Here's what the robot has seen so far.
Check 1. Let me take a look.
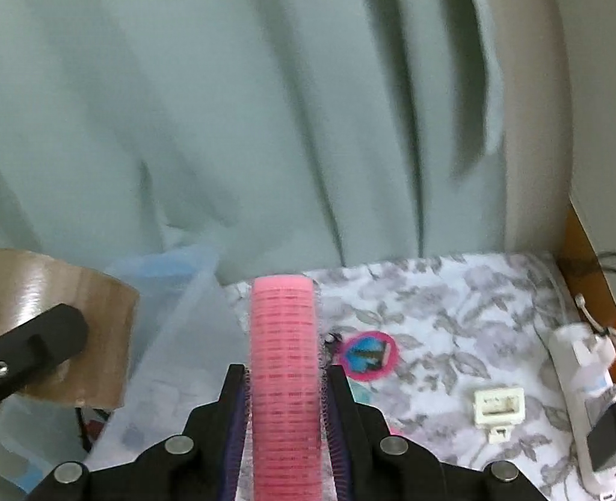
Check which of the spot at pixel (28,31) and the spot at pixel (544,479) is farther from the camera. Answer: spot at pixel (28,31)
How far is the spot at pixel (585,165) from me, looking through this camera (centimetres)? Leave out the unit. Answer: 30.8
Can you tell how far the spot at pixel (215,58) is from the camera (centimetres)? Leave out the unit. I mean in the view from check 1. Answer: 37.7
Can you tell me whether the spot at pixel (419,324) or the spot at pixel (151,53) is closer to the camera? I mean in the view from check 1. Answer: spot at pixel (151,53)
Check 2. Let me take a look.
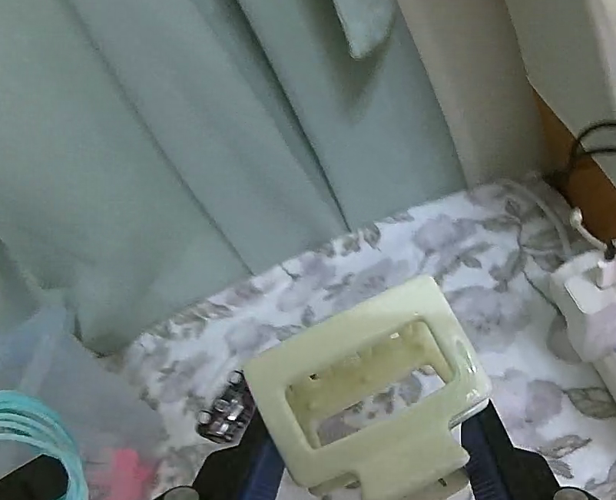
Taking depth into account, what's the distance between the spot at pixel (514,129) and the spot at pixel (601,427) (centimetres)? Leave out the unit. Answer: 28.0
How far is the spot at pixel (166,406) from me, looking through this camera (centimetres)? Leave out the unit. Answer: 44.5
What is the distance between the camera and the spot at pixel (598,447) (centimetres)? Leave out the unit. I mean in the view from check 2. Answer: 22.1
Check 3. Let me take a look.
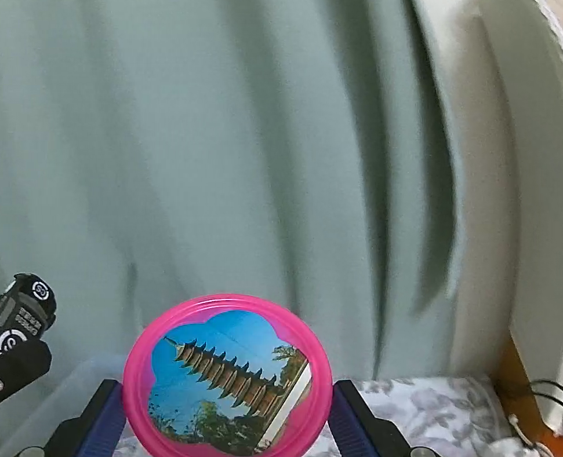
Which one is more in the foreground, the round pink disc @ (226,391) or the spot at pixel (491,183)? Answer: round pink disc @ (226,391)
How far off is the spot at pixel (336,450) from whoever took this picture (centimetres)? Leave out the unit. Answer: 40.7
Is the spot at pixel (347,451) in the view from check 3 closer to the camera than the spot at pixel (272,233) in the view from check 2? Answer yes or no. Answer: Yes.
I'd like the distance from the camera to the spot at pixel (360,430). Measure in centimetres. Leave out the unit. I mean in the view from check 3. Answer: 8.3
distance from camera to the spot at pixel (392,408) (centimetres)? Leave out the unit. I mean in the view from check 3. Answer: 46.6
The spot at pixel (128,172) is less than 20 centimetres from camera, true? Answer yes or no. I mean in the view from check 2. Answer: No.
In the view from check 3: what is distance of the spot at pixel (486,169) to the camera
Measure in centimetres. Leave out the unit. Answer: 38.5
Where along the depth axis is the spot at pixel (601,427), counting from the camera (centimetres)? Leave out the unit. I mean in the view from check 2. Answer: 22.9
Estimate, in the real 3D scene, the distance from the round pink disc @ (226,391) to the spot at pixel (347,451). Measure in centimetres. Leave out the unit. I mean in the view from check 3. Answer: 4.2
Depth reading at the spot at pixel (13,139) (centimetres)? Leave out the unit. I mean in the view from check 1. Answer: 38.3
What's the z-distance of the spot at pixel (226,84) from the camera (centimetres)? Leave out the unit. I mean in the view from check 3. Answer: 42.1
